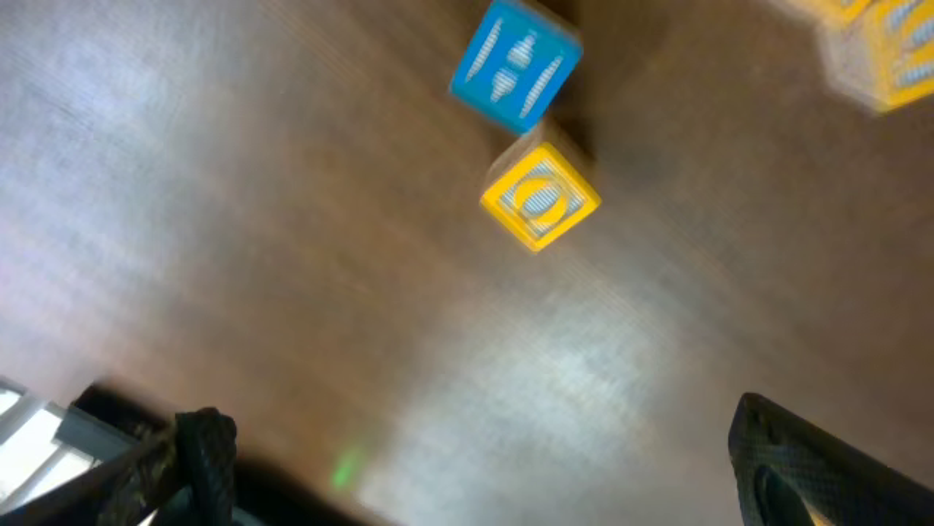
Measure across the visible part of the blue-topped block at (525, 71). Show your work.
Actual size ≈ 2.9 cm
Edges: (474, 38), (556, 92)
Apparent size = √((556 - 474)² + (92 - 38)²) = 98 px
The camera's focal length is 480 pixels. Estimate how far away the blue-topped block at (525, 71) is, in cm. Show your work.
Depth = focal length · actual size / apparent size = 480 · 2.9 / 98 = 14.2 cm
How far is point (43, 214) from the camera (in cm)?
24.9
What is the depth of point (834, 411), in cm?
23.4
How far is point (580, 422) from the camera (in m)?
0.270
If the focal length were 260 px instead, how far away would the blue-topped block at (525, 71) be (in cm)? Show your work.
Depth = focal length · actual size / apparent size = 260 · 2.9 / 98 = 7.7 cm
